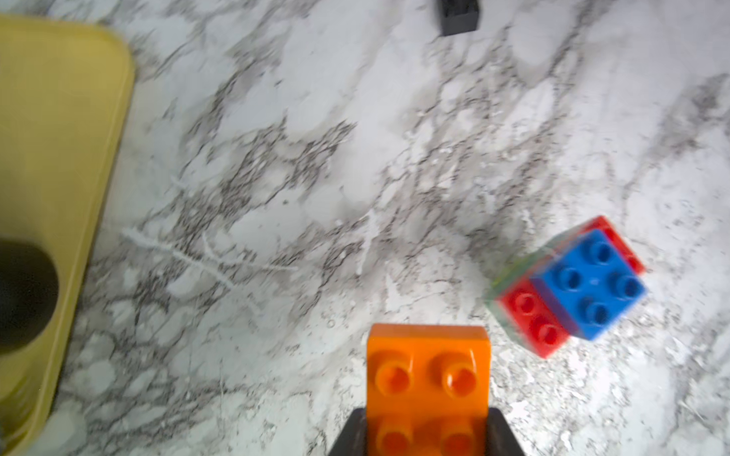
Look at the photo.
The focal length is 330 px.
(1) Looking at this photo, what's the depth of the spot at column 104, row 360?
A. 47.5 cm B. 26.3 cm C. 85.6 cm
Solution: B.
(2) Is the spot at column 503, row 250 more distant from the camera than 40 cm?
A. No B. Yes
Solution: A.
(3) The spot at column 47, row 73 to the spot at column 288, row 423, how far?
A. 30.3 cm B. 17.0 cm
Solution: A.
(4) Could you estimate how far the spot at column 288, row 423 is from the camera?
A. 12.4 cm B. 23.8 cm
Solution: B.
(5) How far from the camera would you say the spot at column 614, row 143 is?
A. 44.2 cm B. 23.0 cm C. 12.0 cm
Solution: B.
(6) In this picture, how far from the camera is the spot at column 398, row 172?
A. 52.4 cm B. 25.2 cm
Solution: B.
